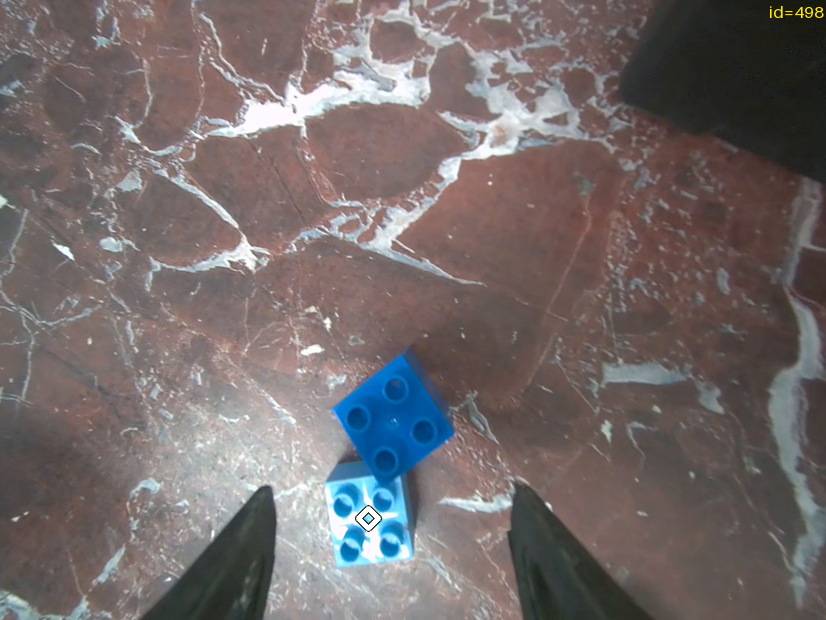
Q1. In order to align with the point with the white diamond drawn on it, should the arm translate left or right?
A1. Left.

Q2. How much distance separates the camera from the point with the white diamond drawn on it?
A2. 14.1cm.

